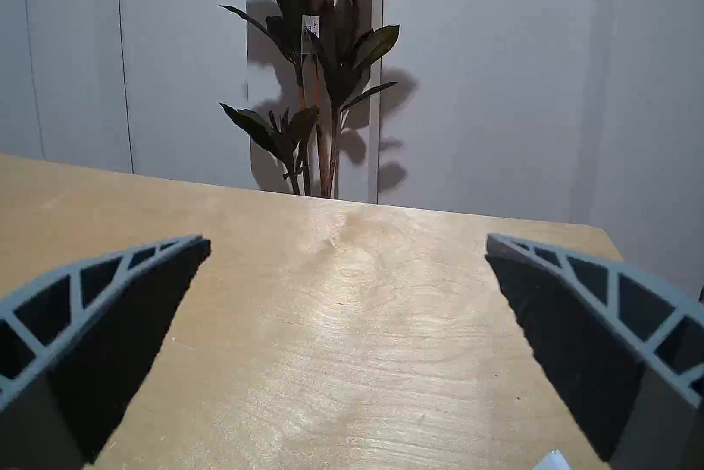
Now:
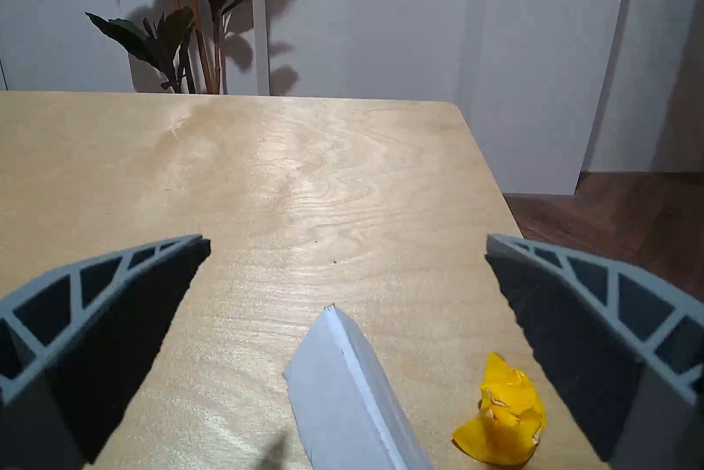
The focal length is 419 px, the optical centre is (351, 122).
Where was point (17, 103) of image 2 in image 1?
[177, 194]
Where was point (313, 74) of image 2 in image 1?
[423, 177]
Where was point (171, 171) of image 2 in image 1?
[337, 284]
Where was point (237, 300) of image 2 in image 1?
[430, 433]
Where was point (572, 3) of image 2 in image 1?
[694, 110]
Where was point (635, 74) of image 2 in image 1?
out of view
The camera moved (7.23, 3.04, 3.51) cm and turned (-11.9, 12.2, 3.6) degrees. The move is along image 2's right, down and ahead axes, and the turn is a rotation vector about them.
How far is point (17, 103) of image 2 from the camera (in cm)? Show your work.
Match in image 1: (177, 194)
Lens distortion: too large to triangulate
Depth by eye ≈ 51.9 cm
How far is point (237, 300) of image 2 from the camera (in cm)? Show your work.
Match in image 1: (430, 433)
Lens distortion: too large to triangulate
Depth by eye ≈ 24.6 cm
